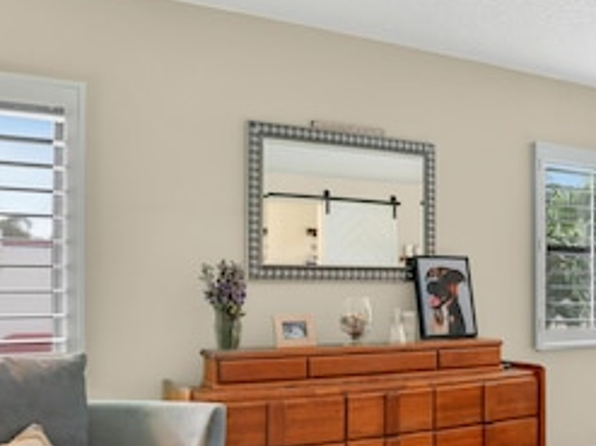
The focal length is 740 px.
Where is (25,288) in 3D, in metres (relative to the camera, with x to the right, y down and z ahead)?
(-1.10, 0.28, 3.28)

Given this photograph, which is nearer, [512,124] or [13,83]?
[13,83]

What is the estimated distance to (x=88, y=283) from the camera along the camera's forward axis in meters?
3.39

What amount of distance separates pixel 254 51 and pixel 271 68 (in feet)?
0.36

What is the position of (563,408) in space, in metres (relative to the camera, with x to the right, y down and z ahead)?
(1.68, 1.18, 4.40)

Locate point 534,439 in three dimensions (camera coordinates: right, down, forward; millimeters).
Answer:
(1254, 1152, 3692)

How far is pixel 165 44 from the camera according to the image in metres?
3.64

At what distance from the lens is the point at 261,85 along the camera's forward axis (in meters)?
3.80

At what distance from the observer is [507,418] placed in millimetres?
3641

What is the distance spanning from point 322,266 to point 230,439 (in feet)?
3.51

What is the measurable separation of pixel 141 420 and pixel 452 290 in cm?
203

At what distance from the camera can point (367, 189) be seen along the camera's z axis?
3.95 m

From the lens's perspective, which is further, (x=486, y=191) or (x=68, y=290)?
(x=486, y=191)

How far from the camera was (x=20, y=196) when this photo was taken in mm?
3317

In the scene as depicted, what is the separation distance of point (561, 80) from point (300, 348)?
2532 mm

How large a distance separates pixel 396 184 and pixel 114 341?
64.9 inches

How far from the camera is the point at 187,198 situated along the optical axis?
360 centimetres

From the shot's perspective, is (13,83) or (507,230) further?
(507,230)

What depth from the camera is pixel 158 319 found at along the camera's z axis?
349 cm

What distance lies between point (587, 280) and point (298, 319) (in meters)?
2.07

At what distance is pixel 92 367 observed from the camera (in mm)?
3368
